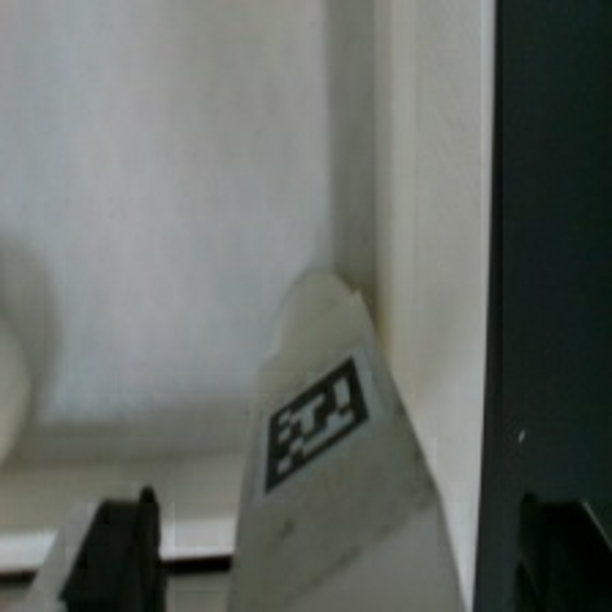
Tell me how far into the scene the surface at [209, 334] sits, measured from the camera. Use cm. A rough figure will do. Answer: 15 centimetres
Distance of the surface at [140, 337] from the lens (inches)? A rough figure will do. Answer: 6 inches
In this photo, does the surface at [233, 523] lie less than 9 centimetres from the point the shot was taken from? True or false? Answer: false
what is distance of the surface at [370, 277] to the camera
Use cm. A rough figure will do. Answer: 15 centimetres
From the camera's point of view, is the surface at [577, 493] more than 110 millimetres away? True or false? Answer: true
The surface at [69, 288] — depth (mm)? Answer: 141 millimetres
